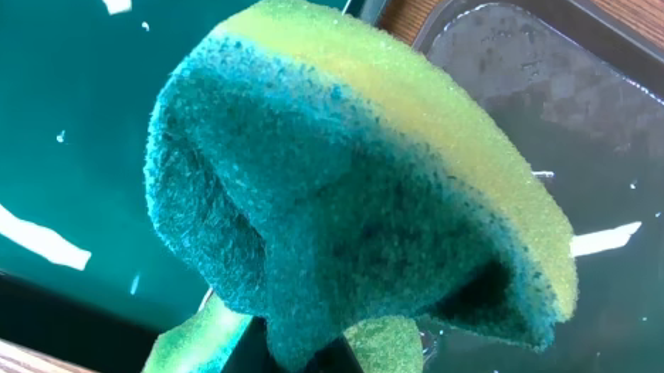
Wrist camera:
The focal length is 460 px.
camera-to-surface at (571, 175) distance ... 27.1 cm
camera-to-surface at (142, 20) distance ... 21.3 cm
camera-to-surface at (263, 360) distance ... 7.3 cm
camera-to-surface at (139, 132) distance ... 22.9 cm
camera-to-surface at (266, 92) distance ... 6.0 cm
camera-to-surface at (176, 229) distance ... 8.0 cm
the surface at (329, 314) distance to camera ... 7.2 cm
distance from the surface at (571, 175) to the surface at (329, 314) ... 24.2 cm
